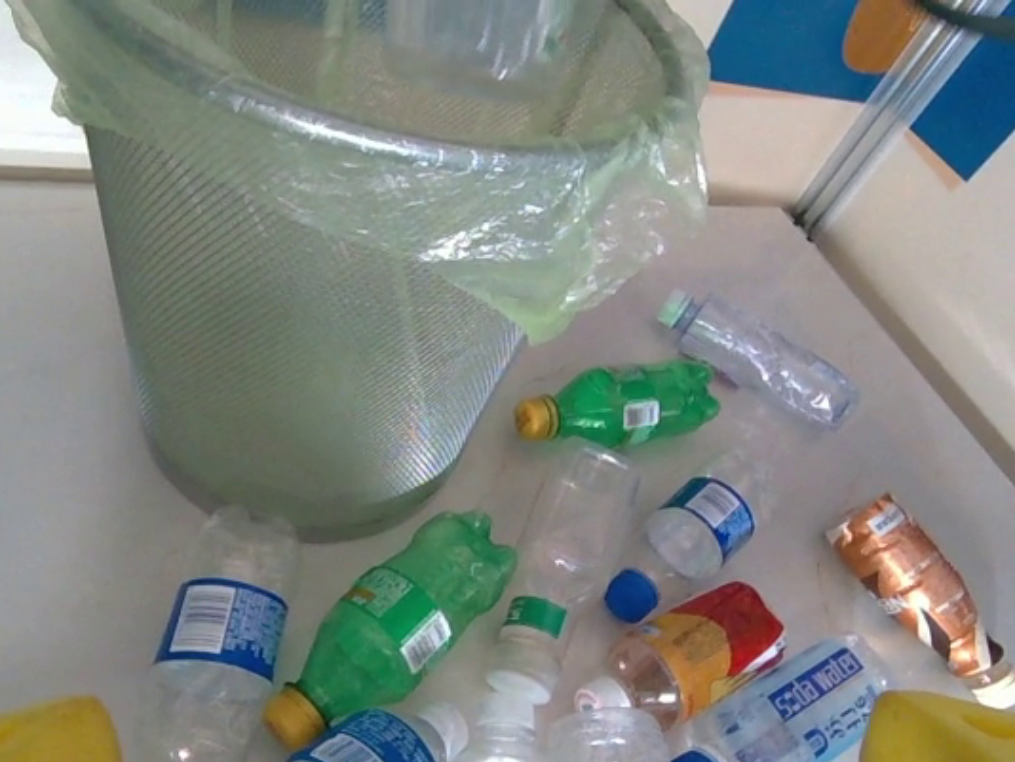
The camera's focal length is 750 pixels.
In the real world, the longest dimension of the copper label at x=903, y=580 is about 13.6 cm.
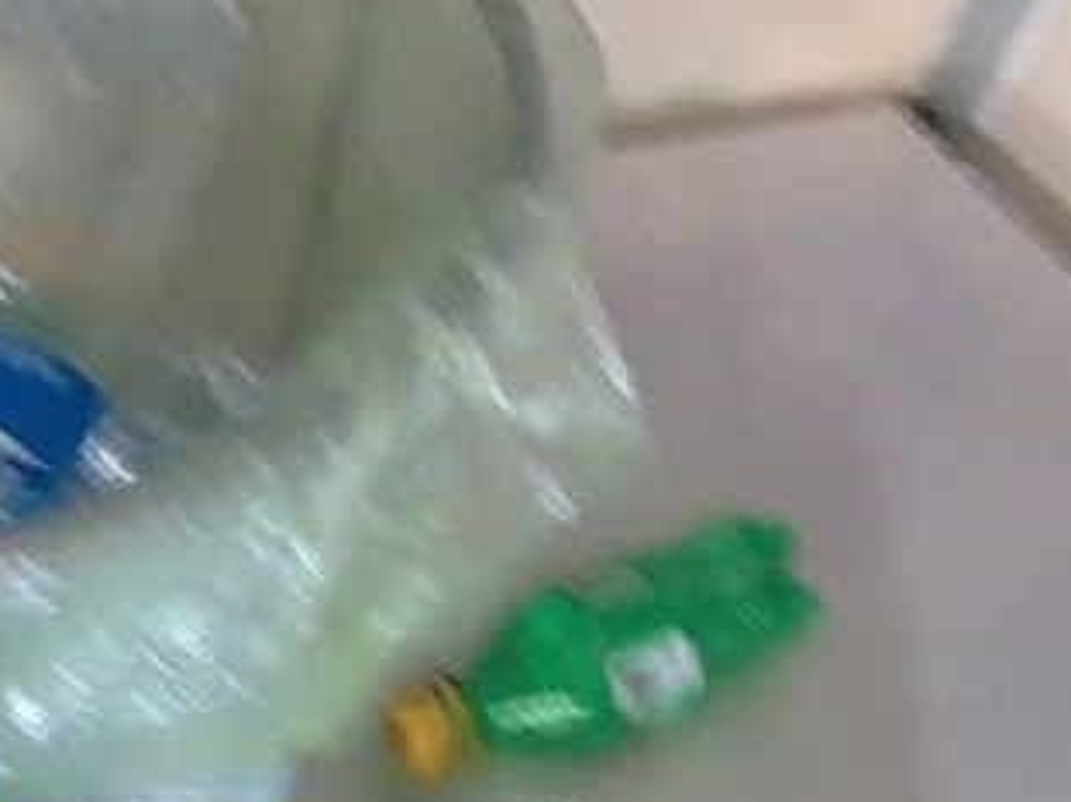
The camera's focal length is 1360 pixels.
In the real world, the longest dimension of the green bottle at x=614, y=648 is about 15.7 cm.
